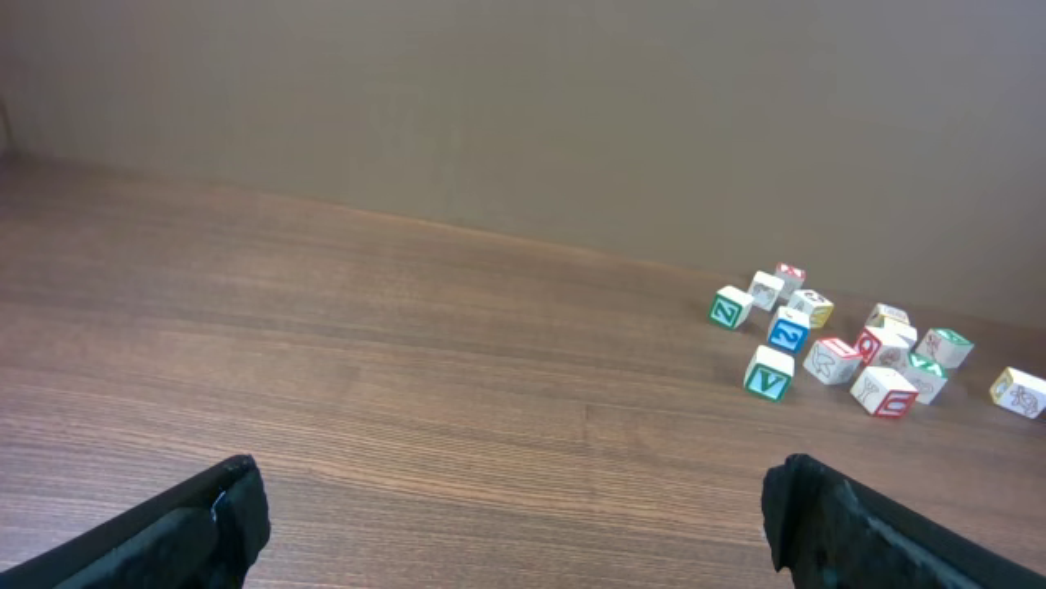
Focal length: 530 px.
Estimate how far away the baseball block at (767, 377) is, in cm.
44.9
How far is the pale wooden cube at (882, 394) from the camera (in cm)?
45.1
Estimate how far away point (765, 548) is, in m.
0.305
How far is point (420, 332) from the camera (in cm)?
42.8
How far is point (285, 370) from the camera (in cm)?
36.1
